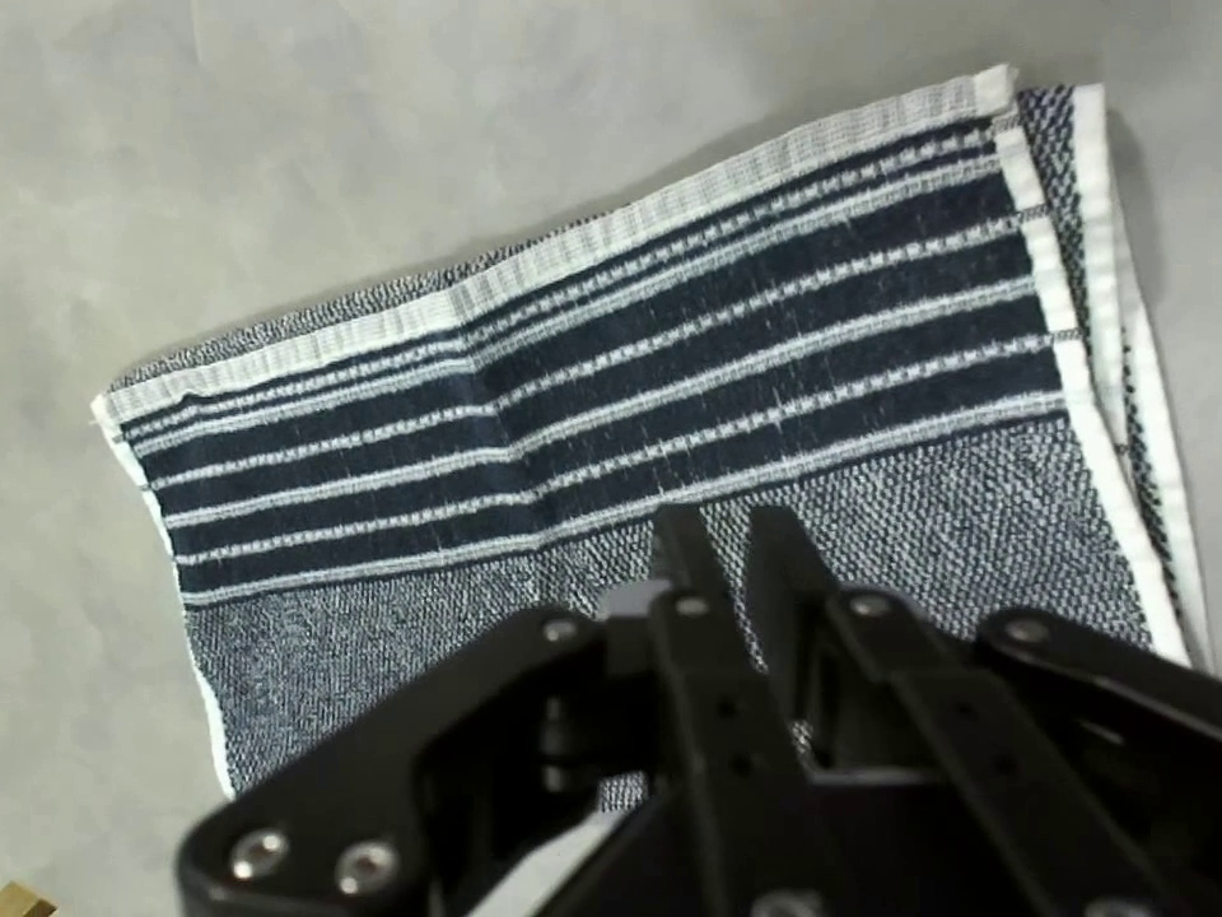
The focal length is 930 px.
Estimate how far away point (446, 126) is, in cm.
36.3
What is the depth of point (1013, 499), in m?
0.325
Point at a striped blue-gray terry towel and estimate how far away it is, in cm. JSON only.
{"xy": [834, 335], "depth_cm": 33.0}
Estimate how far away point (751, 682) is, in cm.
10.2
